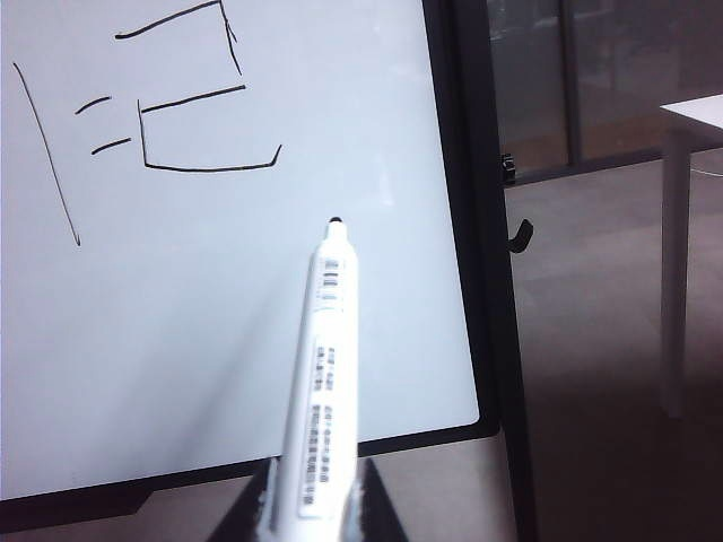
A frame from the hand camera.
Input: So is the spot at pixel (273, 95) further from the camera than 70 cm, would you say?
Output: nope
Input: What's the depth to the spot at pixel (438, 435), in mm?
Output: 441 mm, roughly.
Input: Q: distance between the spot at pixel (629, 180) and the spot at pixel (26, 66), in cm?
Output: My estimate is 288.6 cm.
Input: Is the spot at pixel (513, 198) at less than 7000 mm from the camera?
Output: yep
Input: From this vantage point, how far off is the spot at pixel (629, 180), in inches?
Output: About 106.9 in.
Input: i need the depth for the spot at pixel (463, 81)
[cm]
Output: Looks like 32.5 cm.
